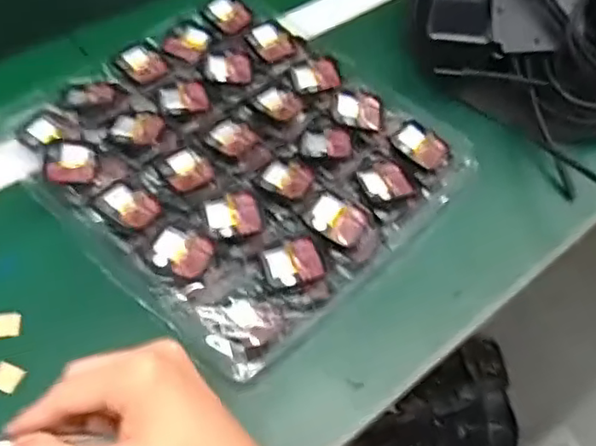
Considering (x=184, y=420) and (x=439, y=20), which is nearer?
(x=184, y=420)

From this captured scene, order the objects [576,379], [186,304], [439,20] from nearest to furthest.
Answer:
[186,304]
[439,20]
[576,379]

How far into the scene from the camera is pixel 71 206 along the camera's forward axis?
44.9cm

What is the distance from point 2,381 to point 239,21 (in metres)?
0.35

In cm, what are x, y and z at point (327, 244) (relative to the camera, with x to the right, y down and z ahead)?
(2.1, 1.5, 44.3)

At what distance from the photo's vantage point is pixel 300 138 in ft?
1.65

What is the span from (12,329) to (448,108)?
395mm

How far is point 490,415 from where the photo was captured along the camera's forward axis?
1099 mm

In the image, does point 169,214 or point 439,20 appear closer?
point 169,214

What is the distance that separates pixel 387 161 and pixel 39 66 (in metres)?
0.32

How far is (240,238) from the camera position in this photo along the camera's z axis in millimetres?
443

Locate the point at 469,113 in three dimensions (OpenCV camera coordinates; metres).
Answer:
(0.151, -0.096, 0.556)

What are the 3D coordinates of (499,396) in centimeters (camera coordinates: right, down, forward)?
(35.1, 30.3, 111.8)

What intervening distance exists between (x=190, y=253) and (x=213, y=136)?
0.372 feet

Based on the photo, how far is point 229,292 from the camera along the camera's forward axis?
1.403 ft

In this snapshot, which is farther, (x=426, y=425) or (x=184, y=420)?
(x=426, y=425)

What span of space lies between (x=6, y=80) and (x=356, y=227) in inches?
13.37

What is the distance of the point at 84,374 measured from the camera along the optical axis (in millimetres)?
347

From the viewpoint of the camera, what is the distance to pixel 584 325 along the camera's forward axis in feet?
4.09

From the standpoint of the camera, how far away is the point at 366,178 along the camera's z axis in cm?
47.9

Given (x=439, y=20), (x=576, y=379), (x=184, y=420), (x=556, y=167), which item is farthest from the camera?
(x=576, y=379)

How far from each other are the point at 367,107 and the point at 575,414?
1139 mm

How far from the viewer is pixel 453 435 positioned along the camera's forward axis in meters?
1.08
